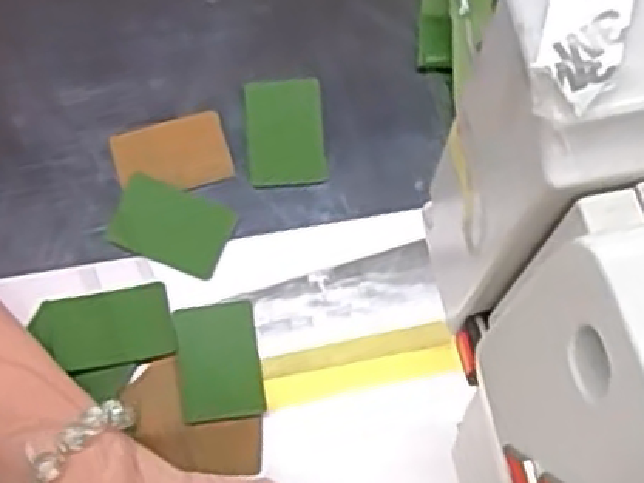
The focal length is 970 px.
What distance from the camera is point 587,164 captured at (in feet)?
0.63

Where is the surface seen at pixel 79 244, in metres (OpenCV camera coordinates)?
(-0.110, 0.002, 0.436)

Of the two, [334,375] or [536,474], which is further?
[334,375]

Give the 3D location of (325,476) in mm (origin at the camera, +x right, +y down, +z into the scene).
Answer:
(1, 99, 404)

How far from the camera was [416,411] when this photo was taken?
41.2 centimetres

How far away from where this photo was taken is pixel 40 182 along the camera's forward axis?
44.4 cm

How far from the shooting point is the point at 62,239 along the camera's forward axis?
1.430 feet

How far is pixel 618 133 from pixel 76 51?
0.34m

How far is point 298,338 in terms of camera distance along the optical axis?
0.42 metres

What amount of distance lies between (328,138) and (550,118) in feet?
0.90

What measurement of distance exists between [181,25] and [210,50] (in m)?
0.02

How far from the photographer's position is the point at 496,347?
8.67 inches

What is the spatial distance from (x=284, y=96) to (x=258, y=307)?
0.10 meters

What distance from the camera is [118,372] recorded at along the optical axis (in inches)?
16.26

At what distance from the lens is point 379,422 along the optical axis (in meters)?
0.41

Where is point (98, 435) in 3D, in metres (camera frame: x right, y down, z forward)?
(-0.081, 0.070, 0.344)

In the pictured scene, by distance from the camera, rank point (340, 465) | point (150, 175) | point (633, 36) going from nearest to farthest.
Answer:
point (633, 36), point (340, 465), point (150, 175)

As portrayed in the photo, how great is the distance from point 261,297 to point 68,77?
14.2cm

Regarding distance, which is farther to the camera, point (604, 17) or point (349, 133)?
point (349, 133)

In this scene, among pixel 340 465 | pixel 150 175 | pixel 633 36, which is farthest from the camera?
pixel 150 175

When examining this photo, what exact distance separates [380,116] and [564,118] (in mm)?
278

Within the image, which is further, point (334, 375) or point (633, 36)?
point (334, 375)

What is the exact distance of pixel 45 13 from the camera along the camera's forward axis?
1.548 feet
